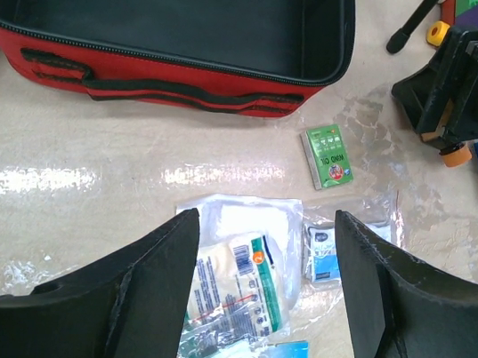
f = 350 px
**wondering how long the green box at (324, 147) is
A rough figure will do. Tell me briefly.**
Estimated 2 inches.

**Estimate the camera's range to the green box at (324, 147). A rough figure will do. Tell me briefly.**
The green box at (324, 147) sits about 13 inches away.

**Could a parallel gripper set to 2 inches close around the green box at (324, 147)?**
Yes

